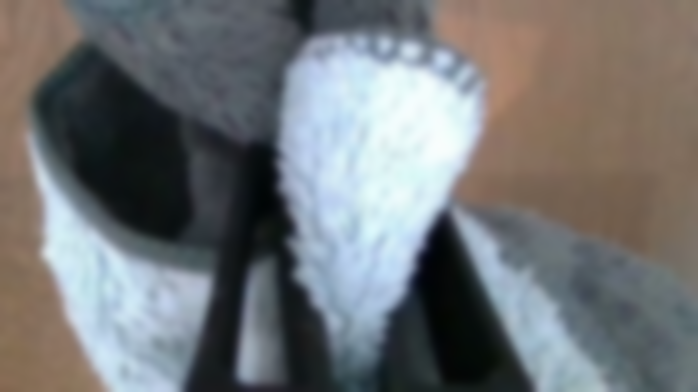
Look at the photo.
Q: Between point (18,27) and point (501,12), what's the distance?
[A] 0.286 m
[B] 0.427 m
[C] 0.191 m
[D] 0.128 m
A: A
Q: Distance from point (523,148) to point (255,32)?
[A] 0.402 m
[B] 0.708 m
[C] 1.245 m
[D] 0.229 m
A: A
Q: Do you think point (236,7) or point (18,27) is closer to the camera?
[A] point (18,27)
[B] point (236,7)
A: B
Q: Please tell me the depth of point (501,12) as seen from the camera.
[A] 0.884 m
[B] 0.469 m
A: B
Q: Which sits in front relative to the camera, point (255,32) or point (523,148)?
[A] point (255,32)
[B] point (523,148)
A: A
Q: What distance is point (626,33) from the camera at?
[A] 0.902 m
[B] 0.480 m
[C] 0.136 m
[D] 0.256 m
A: B
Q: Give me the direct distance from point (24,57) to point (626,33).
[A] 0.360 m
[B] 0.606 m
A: A
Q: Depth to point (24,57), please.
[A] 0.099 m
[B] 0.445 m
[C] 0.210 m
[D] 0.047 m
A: B
